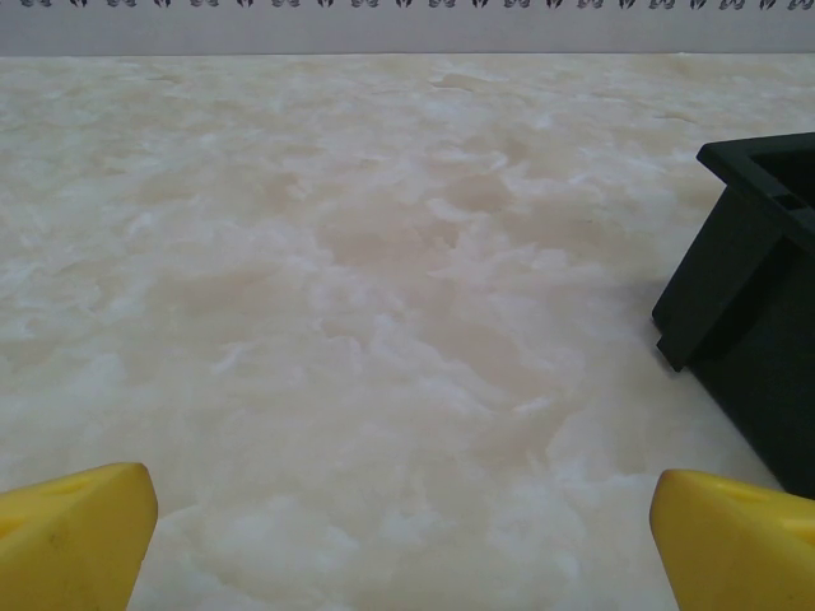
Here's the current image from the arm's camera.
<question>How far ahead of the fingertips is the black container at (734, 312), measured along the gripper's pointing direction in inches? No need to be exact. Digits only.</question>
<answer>3</answer>
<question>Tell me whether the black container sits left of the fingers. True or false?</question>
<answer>False.</answer>
